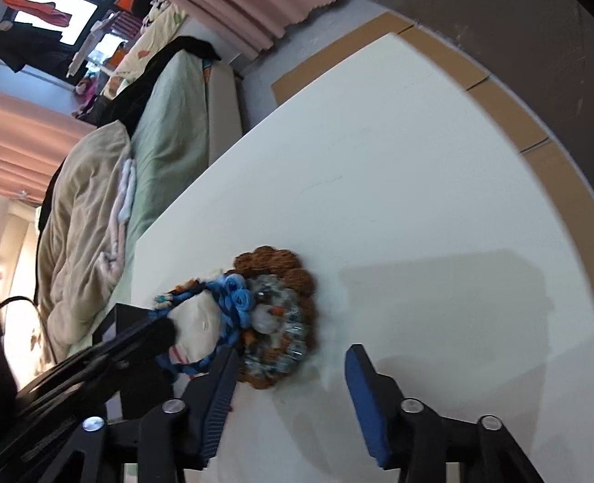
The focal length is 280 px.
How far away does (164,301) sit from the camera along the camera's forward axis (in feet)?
0.512

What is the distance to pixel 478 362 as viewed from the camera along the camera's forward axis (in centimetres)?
9.7

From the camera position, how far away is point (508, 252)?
103mm

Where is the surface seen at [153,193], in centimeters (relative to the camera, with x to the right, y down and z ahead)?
(-28.2, -10.3, 50.7)

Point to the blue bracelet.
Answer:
[234,300]

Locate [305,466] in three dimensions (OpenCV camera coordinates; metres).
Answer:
(0.006, 0.130, 0.127)

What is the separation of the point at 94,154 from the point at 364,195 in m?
0.748

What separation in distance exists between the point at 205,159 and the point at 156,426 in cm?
73.3

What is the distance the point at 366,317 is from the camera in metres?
0.141

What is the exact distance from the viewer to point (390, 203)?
153mm

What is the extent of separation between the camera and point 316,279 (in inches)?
6.67

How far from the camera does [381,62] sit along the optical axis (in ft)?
0.624

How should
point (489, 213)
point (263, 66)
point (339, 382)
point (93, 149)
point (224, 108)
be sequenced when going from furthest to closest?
1. point (263, 66)
2. point (224, 108)
3. point (93, 149)
4. point (339, 382)
5. point (489, 213)

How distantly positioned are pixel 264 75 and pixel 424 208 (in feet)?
4.786

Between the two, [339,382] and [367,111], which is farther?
[367,111]

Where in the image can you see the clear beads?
(284, 328)

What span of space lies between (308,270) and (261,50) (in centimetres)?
168.5

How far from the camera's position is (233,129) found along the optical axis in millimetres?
937

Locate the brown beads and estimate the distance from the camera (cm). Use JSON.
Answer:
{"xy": [279, 263], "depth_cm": 17.2}

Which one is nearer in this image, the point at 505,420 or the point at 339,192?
the point at 505,420
